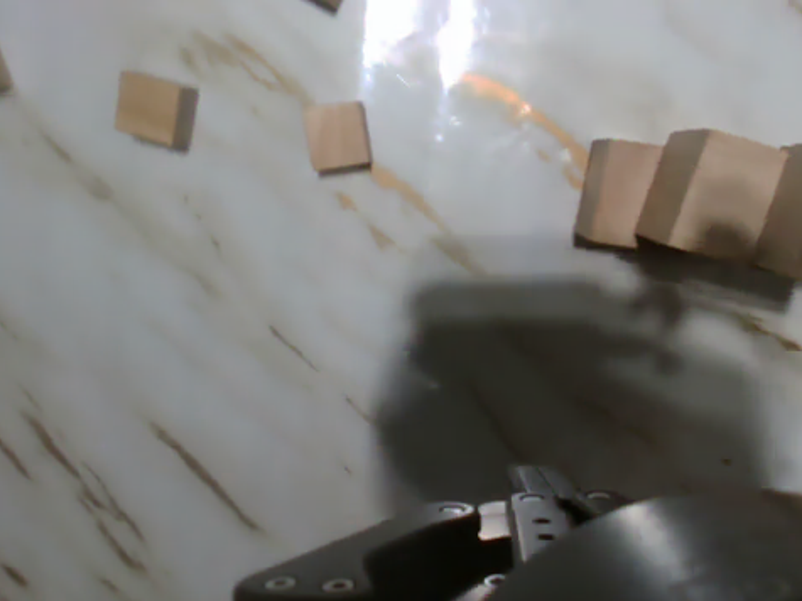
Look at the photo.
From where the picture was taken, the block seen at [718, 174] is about 30.4 cm away.
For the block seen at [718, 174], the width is 5.3 cm.
